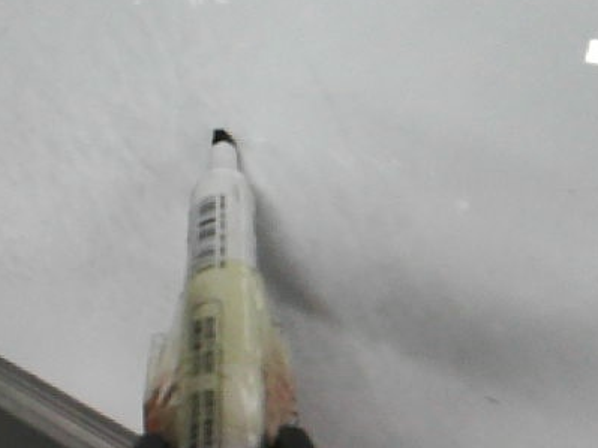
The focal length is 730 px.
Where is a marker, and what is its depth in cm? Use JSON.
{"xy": [219, 390], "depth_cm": 11.5}
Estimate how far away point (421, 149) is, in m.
0.159
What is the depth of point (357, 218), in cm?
17.2
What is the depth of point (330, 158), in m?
0.170
